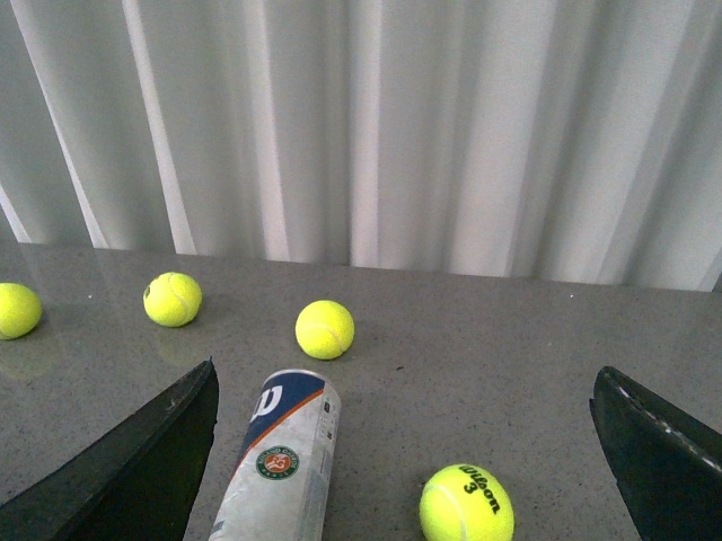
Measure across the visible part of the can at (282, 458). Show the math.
Real size ≈ 6.8 cm
Edges: (240, 452), (331, 466)
Size in the image = √((331 − 240)² + (466 − 452)²) = 92 px
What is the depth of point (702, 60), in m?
0.53
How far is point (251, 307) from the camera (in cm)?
61.2
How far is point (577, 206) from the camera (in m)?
0.65
